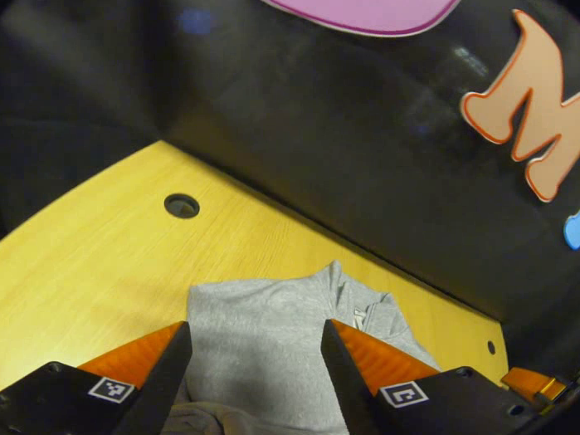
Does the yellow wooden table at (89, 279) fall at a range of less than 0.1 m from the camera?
no
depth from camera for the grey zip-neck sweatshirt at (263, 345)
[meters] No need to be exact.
0.25 m
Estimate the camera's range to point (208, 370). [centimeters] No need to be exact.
21 cm
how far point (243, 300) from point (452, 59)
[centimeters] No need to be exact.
39 cm
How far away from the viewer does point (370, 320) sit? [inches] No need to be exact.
13 in
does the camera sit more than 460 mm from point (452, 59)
no
